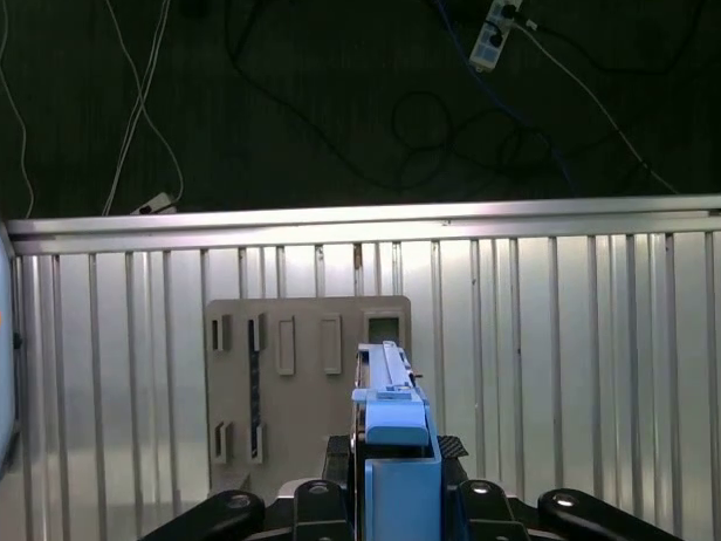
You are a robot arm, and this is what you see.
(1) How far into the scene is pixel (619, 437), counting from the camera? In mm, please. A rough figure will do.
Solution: From the viewpoint of this photo, pixel (619, 437) is 470 millimeters away.
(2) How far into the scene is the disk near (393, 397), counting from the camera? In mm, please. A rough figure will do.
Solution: From the viewpoint of this photo, the disk near (393, 397) is 147 millimeters away.
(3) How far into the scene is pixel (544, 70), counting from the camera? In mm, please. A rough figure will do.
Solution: From the viewpoint of this photo, pixel (544, 70) is 1316 millimeters away.
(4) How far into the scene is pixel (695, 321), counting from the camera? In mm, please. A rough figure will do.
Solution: From the viewpoint of this photo, pixel (695, 321) is 470 millimeters away.
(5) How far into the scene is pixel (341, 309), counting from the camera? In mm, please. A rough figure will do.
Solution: From the viewpoint of this photo, pixel (341, 309) is 470 millimeters away.
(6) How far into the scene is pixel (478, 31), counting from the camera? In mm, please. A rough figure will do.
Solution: From the viewpoint of this photo, pixel (478, 31) is 1315 millimeters away.
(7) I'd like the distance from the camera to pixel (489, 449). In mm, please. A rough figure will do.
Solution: Pixel (489, 449) appears at a camera distance of 473 millimeters.
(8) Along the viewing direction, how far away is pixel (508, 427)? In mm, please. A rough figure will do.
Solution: From the lens, pixel (508, 427) is about 473 millimeters away.
